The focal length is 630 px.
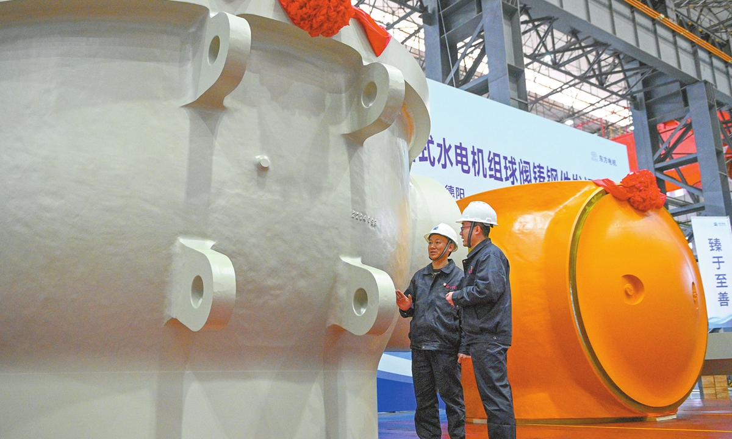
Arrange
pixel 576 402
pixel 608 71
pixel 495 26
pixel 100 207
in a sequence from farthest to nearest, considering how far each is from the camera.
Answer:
pixel 608 71
pixel 495 26
pixel 576 402
pixel 100 207

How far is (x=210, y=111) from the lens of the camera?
6.34ft

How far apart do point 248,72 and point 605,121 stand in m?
20.6

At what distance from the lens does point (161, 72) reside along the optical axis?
1918mm

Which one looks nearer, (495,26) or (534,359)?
(534,359)

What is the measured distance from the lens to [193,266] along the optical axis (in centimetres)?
179

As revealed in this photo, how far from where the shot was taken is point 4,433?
1733mm

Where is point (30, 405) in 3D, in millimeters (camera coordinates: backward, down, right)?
(-1748, 514, -925)

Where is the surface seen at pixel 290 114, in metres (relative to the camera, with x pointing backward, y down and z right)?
(-2.07, -0.34, -0.25)

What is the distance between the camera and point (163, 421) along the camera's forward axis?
5.91 feet

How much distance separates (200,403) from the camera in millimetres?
1847

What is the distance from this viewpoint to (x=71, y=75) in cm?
186

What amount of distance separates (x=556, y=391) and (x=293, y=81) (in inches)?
115

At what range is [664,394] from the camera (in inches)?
171

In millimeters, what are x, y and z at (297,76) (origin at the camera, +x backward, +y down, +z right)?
(-2119, -479, -228)

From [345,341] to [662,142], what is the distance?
44.0ft

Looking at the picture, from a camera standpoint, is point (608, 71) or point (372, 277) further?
point (608, 71)

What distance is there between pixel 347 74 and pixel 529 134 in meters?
5.53

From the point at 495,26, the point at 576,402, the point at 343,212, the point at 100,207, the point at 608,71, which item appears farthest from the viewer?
the point at 608,71

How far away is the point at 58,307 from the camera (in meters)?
1.79

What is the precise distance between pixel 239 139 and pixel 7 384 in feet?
3.14

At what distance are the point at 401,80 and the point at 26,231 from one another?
1241 mm

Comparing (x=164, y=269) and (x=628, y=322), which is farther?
(x=628, y=322)
